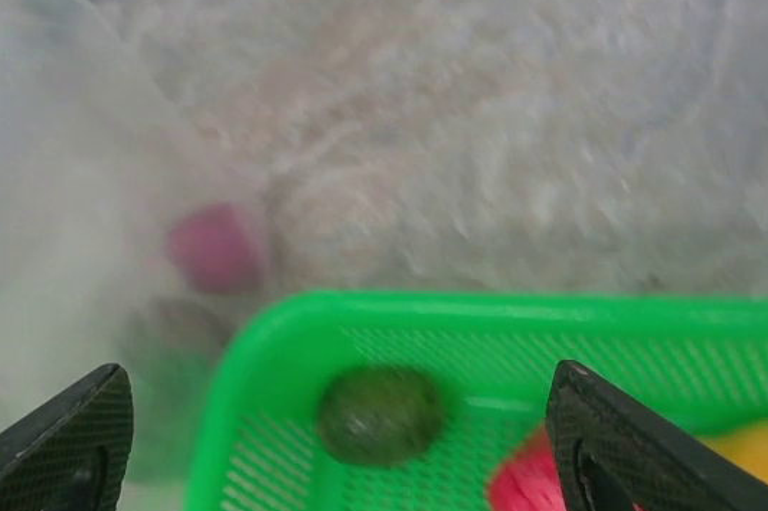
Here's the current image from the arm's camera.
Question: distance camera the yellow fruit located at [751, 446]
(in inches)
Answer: 10.0

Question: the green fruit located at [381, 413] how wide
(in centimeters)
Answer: 7.2

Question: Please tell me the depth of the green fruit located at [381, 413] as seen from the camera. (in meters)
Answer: 0.308

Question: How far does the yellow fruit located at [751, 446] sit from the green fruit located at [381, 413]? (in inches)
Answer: 6.8

